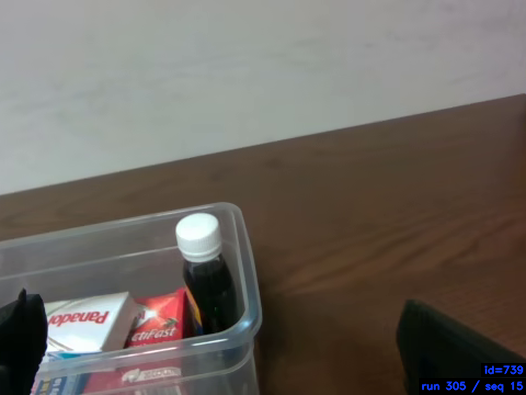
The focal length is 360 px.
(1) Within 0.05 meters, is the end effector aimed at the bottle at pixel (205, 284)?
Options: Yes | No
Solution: No
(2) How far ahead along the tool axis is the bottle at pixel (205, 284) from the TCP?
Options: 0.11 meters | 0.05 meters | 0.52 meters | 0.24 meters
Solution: 0.11 meters
